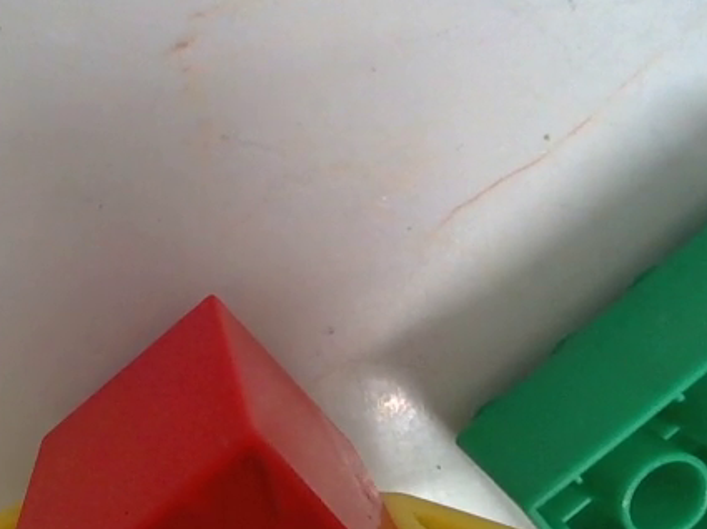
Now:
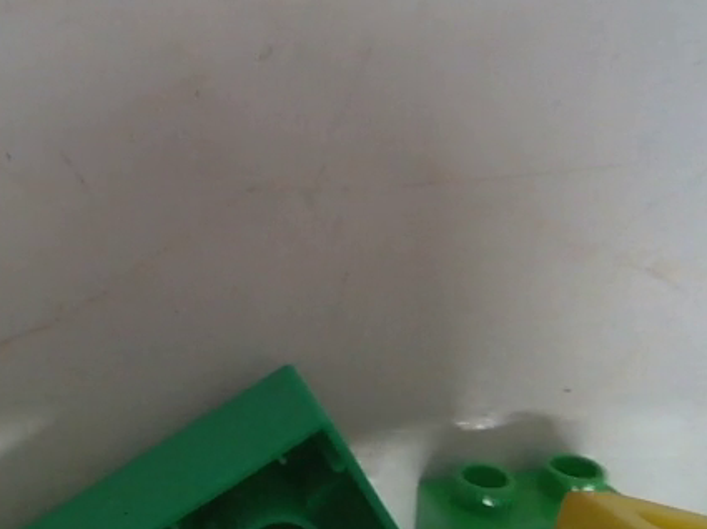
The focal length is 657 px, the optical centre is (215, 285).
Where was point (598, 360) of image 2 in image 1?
out of view
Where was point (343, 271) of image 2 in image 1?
out of view
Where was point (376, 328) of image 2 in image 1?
out of view
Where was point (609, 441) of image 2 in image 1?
out of view
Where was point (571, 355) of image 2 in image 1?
out of view
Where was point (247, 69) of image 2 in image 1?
out of view
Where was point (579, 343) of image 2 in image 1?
out of view
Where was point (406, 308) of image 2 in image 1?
out of view
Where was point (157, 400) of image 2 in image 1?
[630, 228]
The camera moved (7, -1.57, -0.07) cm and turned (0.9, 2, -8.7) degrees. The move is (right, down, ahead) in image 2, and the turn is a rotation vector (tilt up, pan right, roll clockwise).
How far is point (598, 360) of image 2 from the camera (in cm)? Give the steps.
Match in image 1: out of view, so can't triangulate
Estimated depth ≈ 11.2 cm
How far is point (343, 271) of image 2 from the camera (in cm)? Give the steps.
Match in image 1: out of view, so can't triangulate
Estimated depth ≈ 10.2 cm
